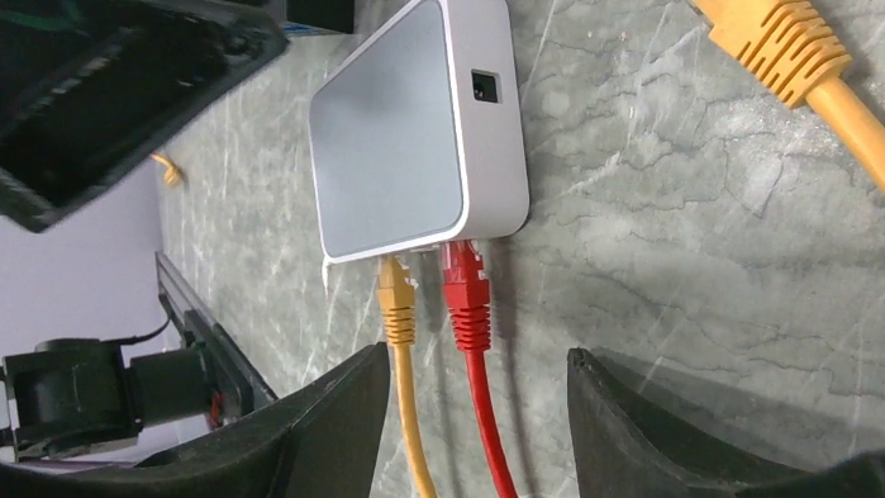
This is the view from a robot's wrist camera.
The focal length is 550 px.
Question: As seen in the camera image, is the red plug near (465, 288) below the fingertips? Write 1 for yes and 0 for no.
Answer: 0

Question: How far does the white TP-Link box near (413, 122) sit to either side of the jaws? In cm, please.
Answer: Left by 1.9 centimeters

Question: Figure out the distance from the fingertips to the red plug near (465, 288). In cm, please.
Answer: 2.6 centimeters

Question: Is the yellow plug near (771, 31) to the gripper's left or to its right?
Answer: Right

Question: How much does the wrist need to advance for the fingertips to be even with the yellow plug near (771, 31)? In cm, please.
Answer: 1.3 centimeters

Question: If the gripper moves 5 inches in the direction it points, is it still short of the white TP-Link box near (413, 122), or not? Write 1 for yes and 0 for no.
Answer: 0

